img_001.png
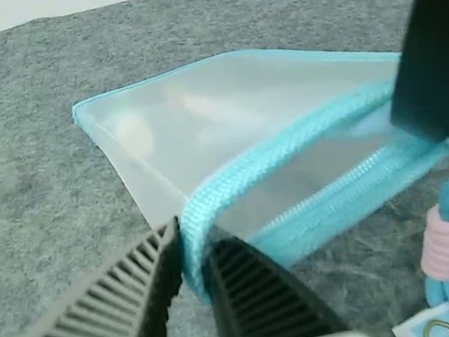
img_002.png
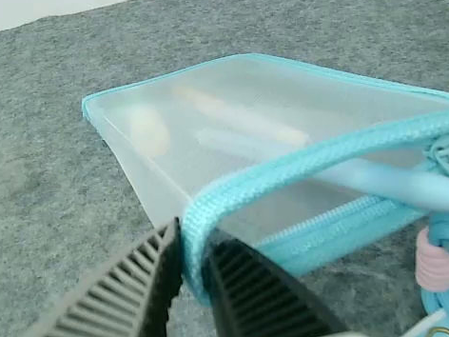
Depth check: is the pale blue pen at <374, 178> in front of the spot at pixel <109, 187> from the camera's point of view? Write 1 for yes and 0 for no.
1
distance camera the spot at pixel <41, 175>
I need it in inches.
The spot at pixel <41, 175> sits about 10.3 inches away.
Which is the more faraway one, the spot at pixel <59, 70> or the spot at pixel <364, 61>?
the spot at pixel <59, 70>
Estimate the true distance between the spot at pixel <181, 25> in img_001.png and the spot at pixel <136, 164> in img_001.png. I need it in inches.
My estimate is 6.6 inches.
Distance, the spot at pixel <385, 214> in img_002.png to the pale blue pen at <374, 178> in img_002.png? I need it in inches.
It's about 0.5 inches.
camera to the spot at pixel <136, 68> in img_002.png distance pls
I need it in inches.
Depth: 12.8 inches.
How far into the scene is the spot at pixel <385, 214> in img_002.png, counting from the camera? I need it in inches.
Its depth is about 5.2 inches.
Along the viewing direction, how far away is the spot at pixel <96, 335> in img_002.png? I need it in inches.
3.2 inches.
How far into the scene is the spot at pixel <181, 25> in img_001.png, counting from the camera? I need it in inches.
I'd say 14.0 inches.
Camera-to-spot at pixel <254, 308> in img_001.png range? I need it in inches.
It's 3.6 inches away.
